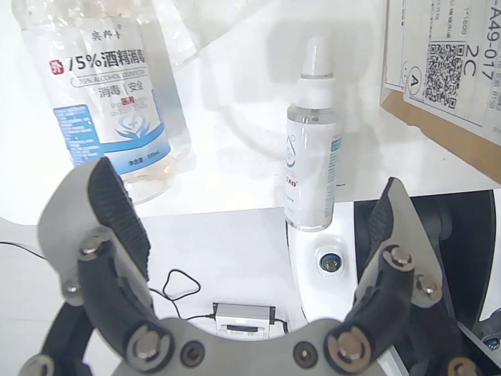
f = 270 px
Q1. Suppose wrapping paper unrolled sideways across the frame reached the label seen at [91, 65] first and the small spray bottle seen at [314, 122] second. Which edge, left or right, did it start at?
A) right
B) left
A1. B

Q2. If this photo were flipped vertically, top to bottom, would the label seen at [91, 65] be on the right or left side of the small spray bottle seen at [314, 122]?
A) right
B) left
A2. B

